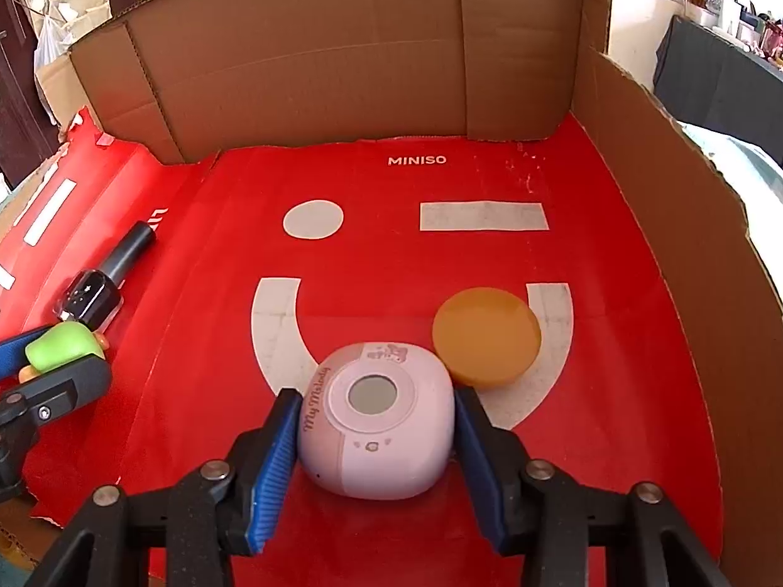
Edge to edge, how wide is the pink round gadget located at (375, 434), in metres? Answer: 0.043 metres
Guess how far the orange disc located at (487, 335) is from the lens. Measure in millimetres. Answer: 124 millimetres
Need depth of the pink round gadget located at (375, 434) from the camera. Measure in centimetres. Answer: 9.7 centimetres
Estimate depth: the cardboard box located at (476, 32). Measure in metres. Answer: 0.169 metres
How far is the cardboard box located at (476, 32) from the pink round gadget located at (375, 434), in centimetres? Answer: 20.4 centimetres
